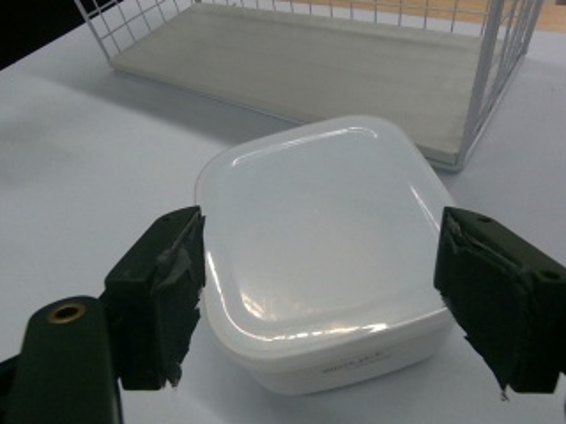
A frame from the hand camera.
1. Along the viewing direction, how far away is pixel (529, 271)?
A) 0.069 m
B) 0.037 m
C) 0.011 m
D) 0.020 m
A
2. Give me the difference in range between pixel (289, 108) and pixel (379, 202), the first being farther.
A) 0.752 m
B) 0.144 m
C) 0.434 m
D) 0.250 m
B
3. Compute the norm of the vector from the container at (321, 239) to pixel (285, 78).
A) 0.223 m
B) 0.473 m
A
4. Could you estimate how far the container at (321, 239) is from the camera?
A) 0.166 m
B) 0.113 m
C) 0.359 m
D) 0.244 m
A
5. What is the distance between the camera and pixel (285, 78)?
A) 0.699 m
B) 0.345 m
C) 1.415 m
B
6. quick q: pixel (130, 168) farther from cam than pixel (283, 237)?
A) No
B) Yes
B
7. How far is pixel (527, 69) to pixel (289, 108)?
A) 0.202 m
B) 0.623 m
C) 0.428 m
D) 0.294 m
A
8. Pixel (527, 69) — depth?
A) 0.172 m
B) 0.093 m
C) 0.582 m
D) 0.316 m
D
